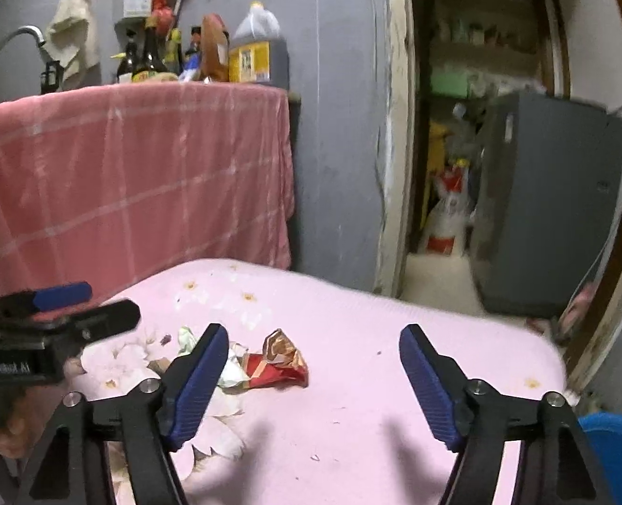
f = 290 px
Estimate the real-world distance between the pink floral cloth located at x=360, y=408 and the red wrapper located at x=277, y=361.
Around 6.5 centimeters
Camera-to-red wrapper located at x=277, y=361 range?
Around 18.2 centimeters
Which sits further from the lens, the pink floral cloth located at x=360, y=408 or the point at x=419, y=235?
The point at x=419, y=235
What's the depth of the point at x=299, y=413 in this frame?
Around 17.1 centimeters
which is nearer, the point at x=151, y=321 or the point at x=461, y=89
The point at x=151, y=321
How far does the camera sit from the point at x=392, y=294?
Around 75.1 centimeters
Along the optical axis, what's the offset from the point at x=293, y=202 to the point at x=457, y=101?
Around 61.0 centimeters
